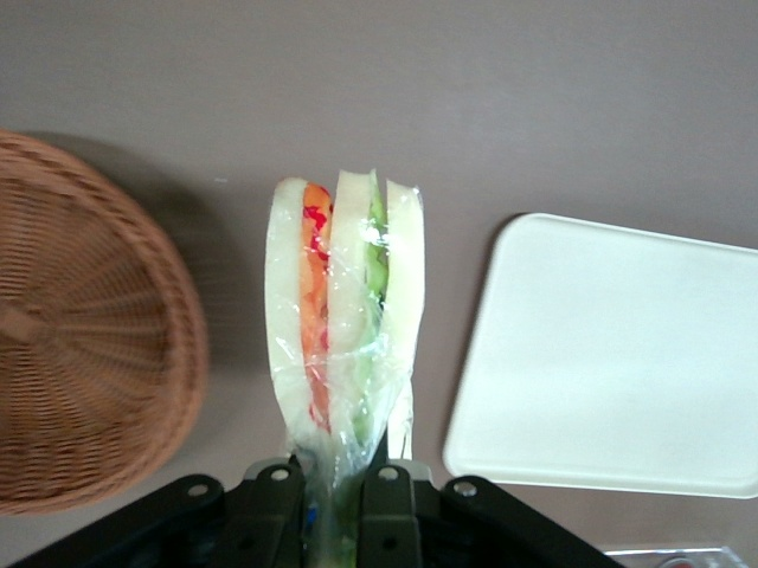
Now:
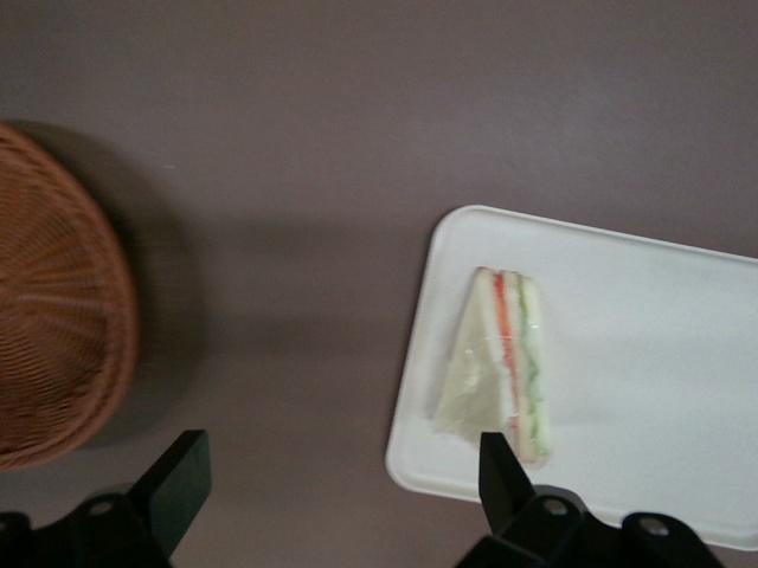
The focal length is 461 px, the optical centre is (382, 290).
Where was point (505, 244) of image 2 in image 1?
[561, 248]
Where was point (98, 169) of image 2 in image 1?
[142, 183]
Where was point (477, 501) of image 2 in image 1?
[524, 483]
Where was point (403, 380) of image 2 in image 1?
[463, 381]
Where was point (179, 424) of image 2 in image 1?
[236, 443]
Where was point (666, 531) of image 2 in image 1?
on the gripper
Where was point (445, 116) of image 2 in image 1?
[512, 125]
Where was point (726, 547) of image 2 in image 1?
[726, 497]
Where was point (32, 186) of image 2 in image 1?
[69, 206]
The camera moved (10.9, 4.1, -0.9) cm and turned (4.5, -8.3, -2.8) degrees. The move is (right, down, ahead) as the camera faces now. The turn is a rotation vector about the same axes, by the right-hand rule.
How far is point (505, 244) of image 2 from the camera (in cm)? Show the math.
Match in image 1: (561, 248)
Lens distortion: small
With the camera's turn undone = (561, 248) rotated by (-4.5, 8.3, 2.8) degrees = (643, 294)
Shift in x = 643 - 505 = 138 px
Pixels from centre = 643 - 382 = 261 px
Depth = (focal length · move right - pixels from centre · move ahead) / shift = (461 · 10.9 - 261 · (-0.9)) / 138 = (5024.9 - (-234.9)) / 138 = 5259.8 / 138 = 38.1 cm
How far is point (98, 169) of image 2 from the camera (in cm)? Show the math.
Match in image 1: (142, 183)
Lens distortion: small
With the camera's turn undone = (142, 183) rotated by (-4.5, 8.3, 2.8) degrees = (228, 217)
Shift in x = 228 - 98 = 130 px
Pixels from centre = 228 - 382 = -154 px
Depth = (focal length · move right - pixels from centre · move ahead) / shift = (461 · 10.9 - (-154) · (-0.9)) / 130 = (5024.9 - 138.6) / 130 = 4886.3 / 130 = 37.6 cm
